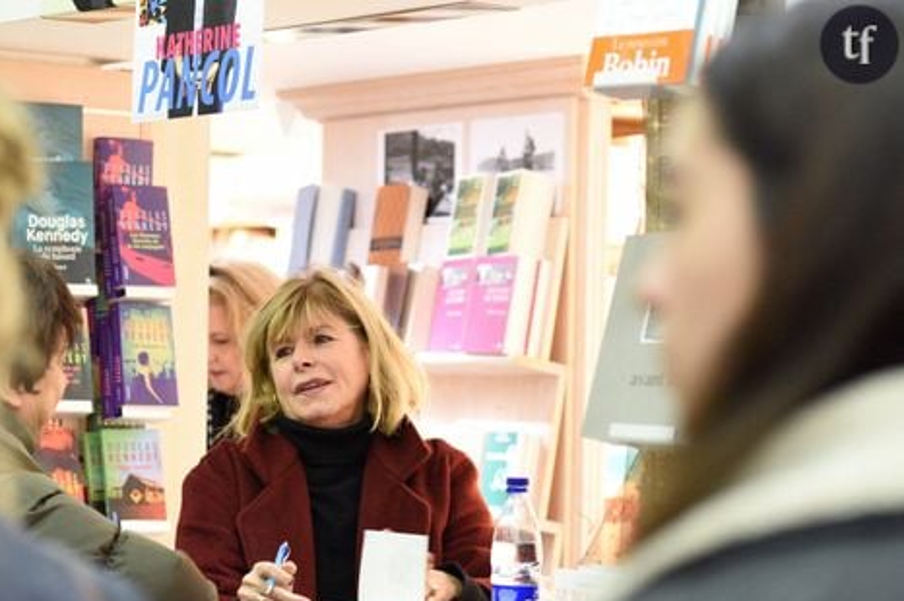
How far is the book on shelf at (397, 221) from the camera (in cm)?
796.1
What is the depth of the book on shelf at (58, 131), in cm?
602.0
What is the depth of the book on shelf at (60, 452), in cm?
603.1
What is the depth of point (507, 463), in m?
7.344
